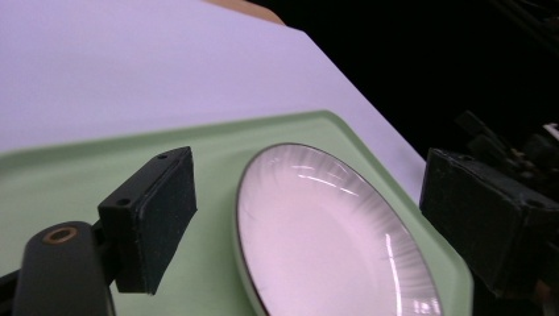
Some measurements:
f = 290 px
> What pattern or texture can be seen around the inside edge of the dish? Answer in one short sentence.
It has fine ridges running outward toward the rim.
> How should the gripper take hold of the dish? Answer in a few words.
Gently, by its rim.
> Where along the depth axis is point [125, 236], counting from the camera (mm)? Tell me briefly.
Roughly 62mm from the viewpoint.
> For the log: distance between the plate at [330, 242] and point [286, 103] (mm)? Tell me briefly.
Straight line: 188mm.
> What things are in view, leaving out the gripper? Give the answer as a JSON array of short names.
["white plate", "green tray", "white tabletop"]
